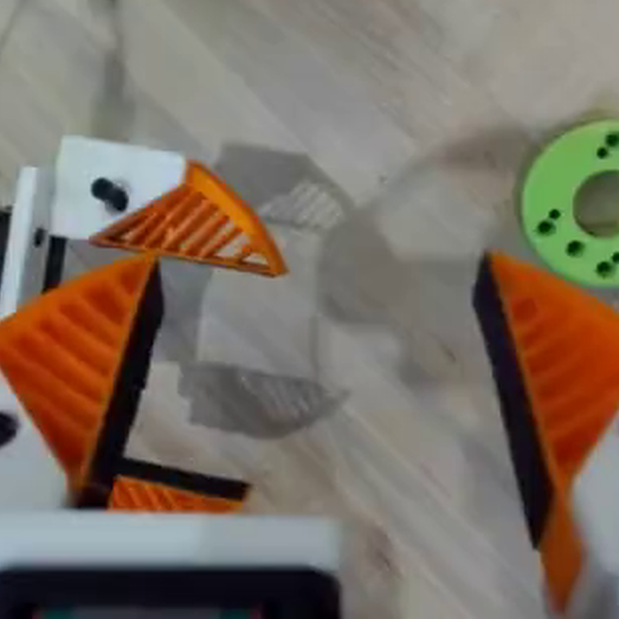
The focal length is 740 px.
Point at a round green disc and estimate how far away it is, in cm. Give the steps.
Pixel: (615, 257)
Edge pixels: (610, 121), (610, 285)
Size in the image = 285 - 121 = 164 px
Physical size ≈ 8.6 cm
Depth = focal length * physical size / size in the image = 740 * 8.6 / 164 = 38.8 cm
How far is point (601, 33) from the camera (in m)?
0.397
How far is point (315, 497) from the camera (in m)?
0.469
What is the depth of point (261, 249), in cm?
28.1
